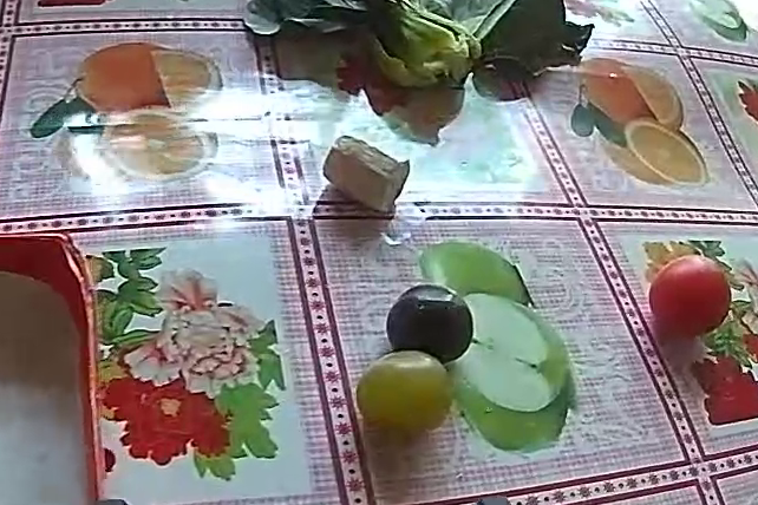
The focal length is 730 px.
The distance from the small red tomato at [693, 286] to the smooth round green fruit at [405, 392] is 12.7cm.
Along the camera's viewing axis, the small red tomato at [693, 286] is 24.3cm out.
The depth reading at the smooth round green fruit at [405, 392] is 20.5cm.
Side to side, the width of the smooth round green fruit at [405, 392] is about 2.8cm.
